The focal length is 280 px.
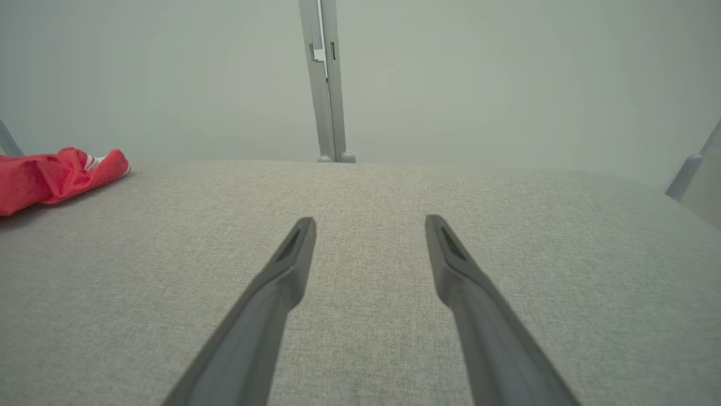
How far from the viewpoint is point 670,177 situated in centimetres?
68.8

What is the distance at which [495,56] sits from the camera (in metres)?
0.572

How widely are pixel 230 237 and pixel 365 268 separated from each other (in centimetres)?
13.2

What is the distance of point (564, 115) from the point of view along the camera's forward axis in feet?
2.054

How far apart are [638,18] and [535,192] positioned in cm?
53.1

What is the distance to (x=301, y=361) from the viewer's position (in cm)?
16.6

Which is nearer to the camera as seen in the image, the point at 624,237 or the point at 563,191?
the point at 624,237

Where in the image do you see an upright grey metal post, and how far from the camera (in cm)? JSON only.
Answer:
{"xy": [326, 85], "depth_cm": 62.8}

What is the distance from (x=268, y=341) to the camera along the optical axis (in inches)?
2.60

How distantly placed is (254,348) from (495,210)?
0.920 ft

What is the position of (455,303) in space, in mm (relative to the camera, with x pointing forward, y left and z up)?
(77, -26, -28)

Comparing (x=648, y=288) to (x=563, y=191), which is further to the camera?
(x=563, y=191)

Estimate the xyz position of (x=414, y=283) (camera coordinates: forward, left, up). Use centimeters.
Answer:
(21.0, -4.1, -6.2)

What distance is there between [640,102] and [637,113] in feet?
0.081

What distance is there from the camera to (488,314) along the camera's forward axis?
0.065 m

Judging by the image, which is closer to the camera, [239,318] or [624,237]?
[239,318]

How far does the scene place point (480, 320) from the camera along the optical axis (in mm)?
65

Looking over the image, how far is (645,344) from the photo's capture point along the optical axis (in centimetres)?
16.6
